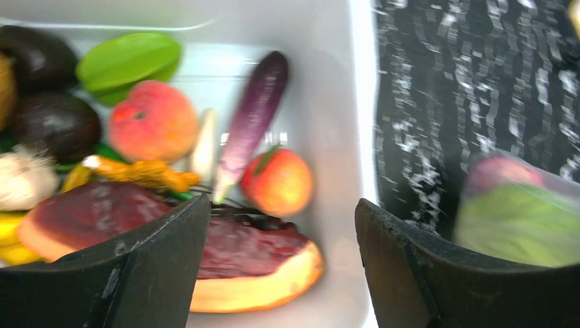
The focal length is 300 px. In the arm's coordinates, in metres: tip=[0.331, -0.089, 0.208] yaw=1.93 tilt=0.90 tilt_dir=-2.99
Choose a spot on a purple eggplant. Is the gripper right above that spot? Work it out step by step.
Purple eggplant: at (265, 90)
Going straight down, the gripper lands at: (247, 185)
Offset right in the image ≈ 0.019 m
Offset up in the image ≈ 0.097 m
Image right, in the arm's axes = (cos(yaw), sin(yaw)) = (cos(1.93), sin(1.93)) = (-0.352, 0.936)
Image up, in the arm's axes = (-sin(yaw), cos(yaw)) = (-0.936, -0.352)
Move = offset right × image right + offset up × image up = 0.019 × (-0.352, 0.936) + 0.097 × (-0.936, -0.352) = (-0.097, -0.016) m
Goal = tip + move = (0.331, -0.089) + (-0.097, -0.016) = (0.234, -0.105) m
Length of the move = √((-0.097)² + (-0.016)²) = 0.098 m
Lined up (within 0.02 m)? 0.098 ≥ 0.02, so no
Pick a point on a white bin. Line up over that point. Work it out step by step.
White bin: at (228, 30)
Going straight down, the gripper lands at: (247, 185)
Offset right in the image ≈ -0.018 m
Offset up in the image ≈ 0.156 m
Image right, in the arm's axes = (cos(yaw), sin(yaw)) = (cos(1.93), sin(1.93)) = (-0.352, 0.936)
Image up, in the arm's axes = (-sin(yaw), cos(yaw)) = (-0.936, -0.352)
Move = offset right × image right + offset up × image up = -0.018 × (-0.352, 0.936) + 0.156 × (-0.936, -0.352) = (-0.140, -0.072) m
Goal = tip + move = (0.331, -0.089) + (-0.140, -0.072) = (0.191, -0.161) m
Length of the move = √((-0.140)² + (-0.072)²) = 0.157 m
Lined up already (within 0.02 m)? 0.157 ≥ 0.02, so no
